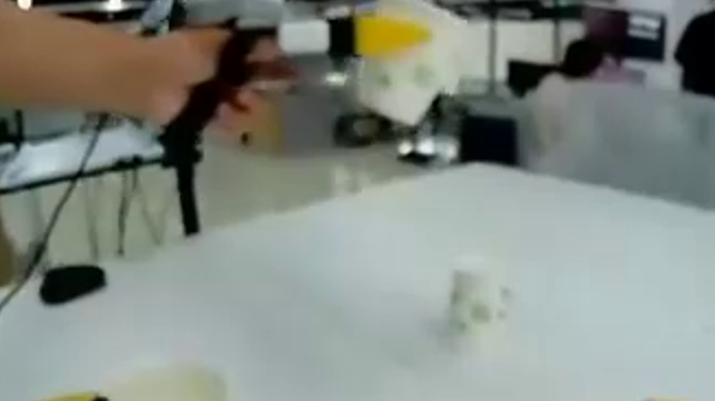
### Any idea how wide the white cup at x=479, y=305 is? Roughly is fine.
Around 6 centimetres across.

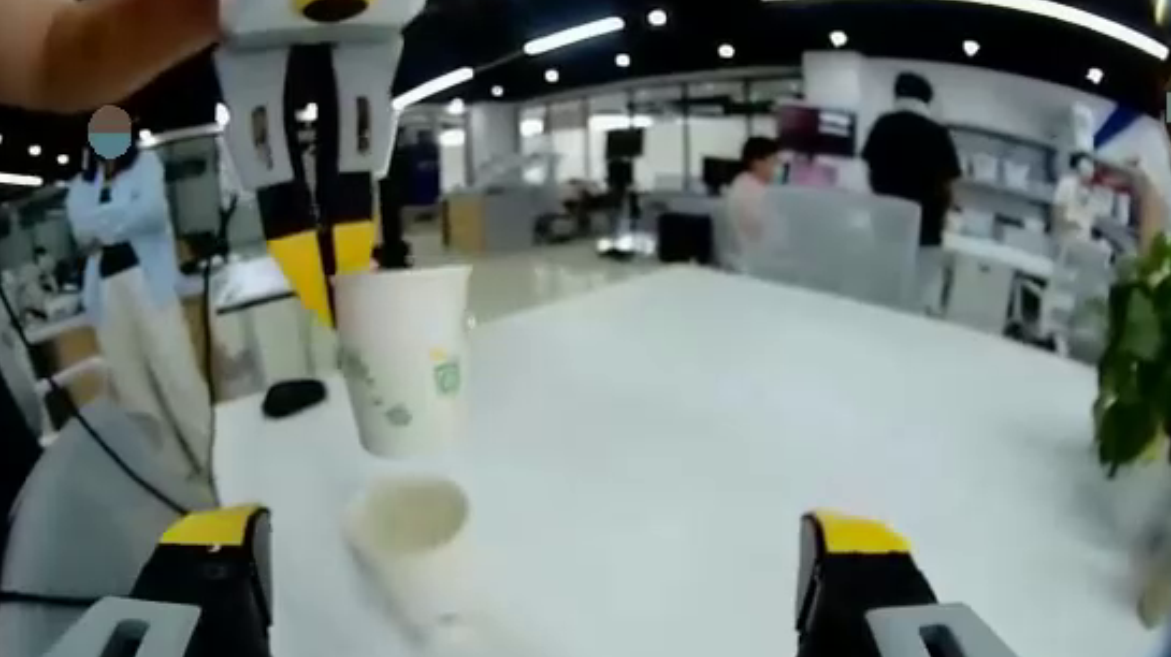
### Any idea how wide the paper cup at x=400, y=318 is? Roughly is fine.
Around 6 centimetres across.

